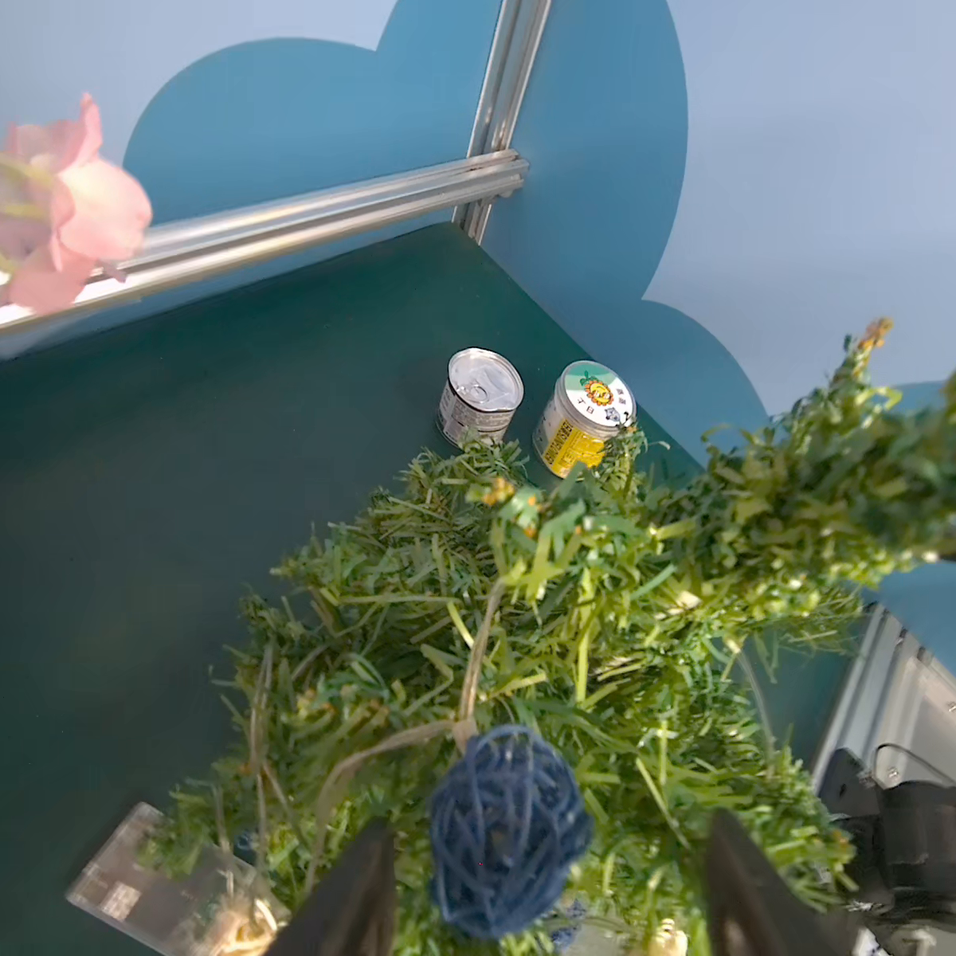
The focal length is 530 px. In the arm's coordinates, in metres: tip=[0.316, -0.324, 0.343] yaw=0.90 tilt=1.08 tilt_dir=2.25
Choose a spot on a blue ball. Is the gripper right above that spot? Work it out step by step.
Blue ball: pixel (506, 828)
Where the gripper would land: (550, 817)
Error right in the picture: about -0.009 m
Error up in the picture: about -0.002 m
Picture right, in the arm's axes = (cos(yaw), sin(yaw)) = (cos(0.90), sin(0.90)) = (0.622, 0.783)
Picture up, in the arm's axes = (-sin(yaw), cos(yaw)) = (-0.783, 0.622)
Move = error right * picture right + error up * picture up = -0.009 * (0.622, 0.783) + (-0.002) * (-0.783, 0.622) = (-0.004, -0.008) m
Target = tip + move = (0.316, -0.324) + (-0.004, -0.008) = (0.312, -0.332) m
Distance to move = sqrt((-0.004)^2 + (-0.008)^2) = 0.009 m
Lined up (within 0.02 m)? 0.009 < 0.02, so yes
